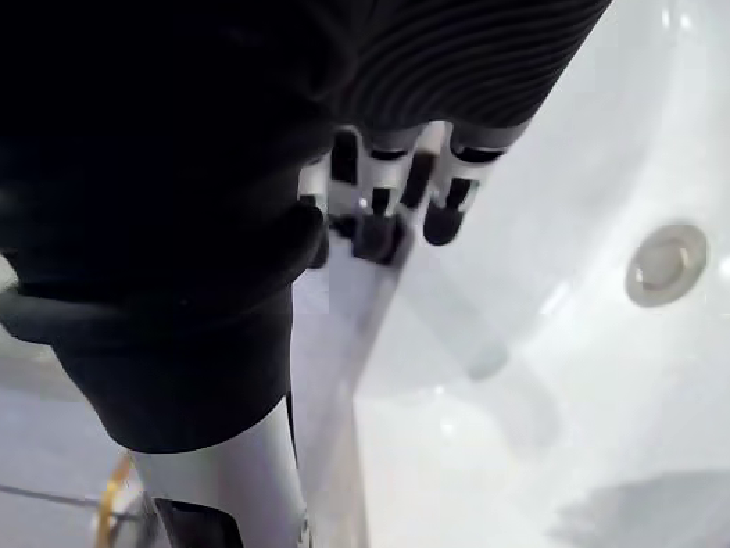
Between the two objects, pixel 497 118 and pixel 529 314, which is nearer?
pixel 497 118

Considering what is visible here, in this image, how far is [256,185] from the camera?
53 mm

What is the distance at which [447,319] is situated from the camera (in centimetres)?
38.3

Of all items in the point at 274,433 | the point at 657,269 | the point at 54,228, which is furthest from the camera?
the point at 657,269

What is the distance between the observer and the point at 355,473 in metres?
0.36

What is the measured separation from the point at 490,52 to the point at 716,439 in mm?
191

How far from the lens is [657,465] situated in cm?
19.6

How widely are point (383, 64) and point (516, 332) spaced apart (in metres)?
0.33

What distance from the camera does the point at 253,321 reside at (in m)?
0.06

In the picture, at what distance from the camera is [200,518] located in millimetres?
68

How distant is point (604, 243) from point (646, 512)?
179 mm

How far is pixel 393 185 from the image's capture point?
158mm

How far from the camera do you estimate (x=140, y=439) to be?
63 millimetres

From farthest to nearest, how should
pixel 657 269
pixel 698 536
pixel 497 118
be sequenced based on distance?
pixel 657 269
pixel 698 536
pixel 497 118

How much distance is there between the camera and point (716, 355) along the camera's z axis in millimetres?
195

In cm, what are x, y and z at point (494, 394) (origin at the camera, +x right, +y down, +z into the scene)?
(10.9, 10.3, 35.9)

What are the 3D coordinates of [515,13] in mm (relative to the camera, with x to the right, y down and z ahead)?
(24, -42, 73)

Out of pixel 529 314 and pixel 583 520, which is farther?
pixel 529 314

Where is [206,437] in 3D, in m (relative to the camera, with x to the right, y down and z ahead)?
(-0.025, 0.026, 0.064)

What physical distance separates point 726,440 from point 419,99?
0.19m

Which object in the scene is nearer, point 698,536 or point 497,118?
point 497,118

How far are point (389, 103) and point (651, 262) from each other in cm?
24.4

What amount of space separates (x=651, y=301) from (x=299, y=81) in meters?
0.27
